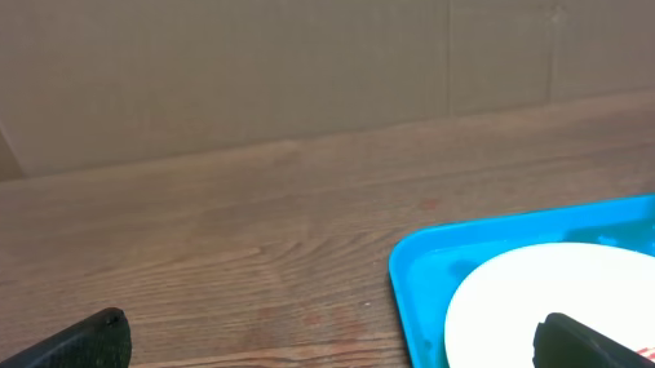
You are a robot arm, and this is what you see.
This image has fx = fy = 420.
Point to the tray, then give the depth in cm. Answer "None" if you can't see it.
(416,271), 33.8 centimeters
What is the distance between the camera and the cardboard wall at pixel (242,39)? Report lengths in cm. Answer "None" if you can't see it.
Its depth is about 56.3 centimeters.
Between the spot at (583,278) and the spot at (84,93), which is at greater depth?
The spot at (84,93), I'd say.
